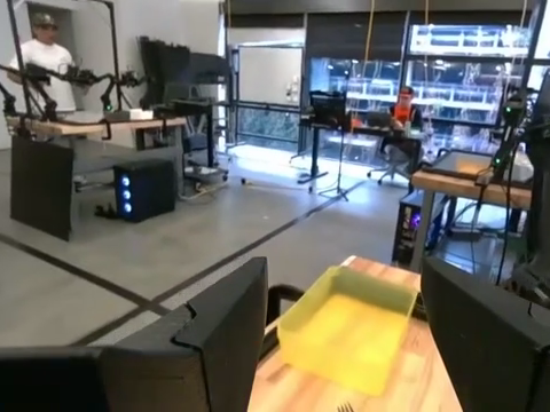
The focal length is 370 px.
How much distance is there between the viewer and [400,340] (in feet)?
2.045

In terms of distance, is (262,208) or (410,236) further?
(262,208)

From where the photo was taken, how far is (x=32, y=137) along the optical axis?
10.354 ft

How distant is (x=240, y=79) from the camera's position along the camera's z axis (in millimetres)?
5605

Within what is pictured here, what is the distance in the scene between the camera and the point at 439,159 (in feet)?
7.320

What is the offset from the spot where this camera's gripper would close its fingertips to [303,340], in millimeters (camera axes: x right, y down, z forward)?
(23, 184, 451)

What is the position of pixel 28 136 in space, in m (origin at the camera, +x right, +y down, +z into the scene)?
(-1.972, -0.556, 3.166)

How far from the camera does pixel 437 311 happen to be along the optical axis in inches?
3.57

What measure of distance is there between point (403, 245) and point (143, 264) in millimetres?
1806

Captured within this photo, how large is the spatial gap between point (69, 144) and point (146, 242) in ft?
3.224

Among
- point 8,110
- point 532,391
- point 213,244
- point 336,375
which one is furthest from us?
point 8,110

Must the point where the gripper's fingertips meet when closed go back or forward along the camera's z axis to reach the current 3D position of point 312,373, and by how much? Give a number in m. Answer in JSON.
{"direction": "forward", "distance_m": 0.463}

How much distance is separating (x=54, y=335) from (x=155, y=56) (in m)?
3.085

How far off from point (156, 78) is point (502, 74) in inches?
149.24

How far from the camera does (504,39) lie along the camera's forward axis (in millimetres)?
3882

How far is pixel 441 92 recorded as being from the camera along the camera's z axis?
169.53 inches

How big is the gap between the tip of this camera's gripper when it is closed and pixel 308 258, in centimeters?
268.1

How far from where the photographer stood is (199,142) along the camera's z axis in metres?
4.831

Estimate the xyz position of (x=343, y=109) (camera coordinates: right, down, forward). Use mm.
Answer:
(758, -1068, 4050)

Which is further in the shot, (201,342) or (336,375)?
(336,375)

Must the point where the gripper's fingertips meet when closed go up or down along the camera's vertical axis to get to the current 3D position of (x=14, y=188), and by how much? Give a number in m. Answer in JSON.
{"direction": "up", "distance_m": 0.166}

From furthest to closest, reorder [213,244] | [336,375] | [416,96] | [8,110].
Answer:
1. [416,96]
2. [8,110]
3. [213,244]
4. [336,375]

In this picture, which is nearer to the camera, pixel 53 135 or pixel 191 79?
pixel 53 135

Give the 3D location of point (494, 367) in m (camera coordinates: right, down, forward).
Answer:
(0.043, 0.032, 0.067)

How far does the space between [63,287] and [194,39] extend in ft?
12.226

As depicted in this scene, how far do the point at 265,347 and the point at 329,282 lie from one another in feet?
0.687

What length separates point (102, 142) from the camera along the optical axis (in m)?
3.846
